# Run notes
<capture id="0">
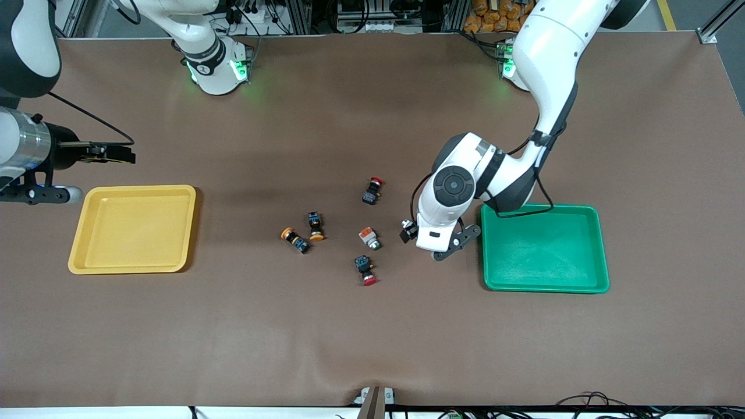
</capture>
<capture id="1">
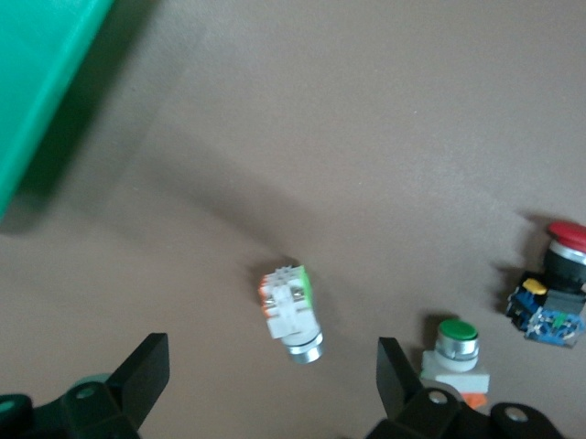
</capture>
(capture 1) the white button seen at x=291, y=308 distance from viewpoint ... 223 mm
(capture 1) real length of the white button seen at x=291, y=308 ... 66 mm
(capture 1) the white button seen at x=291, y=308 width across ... 31 mm
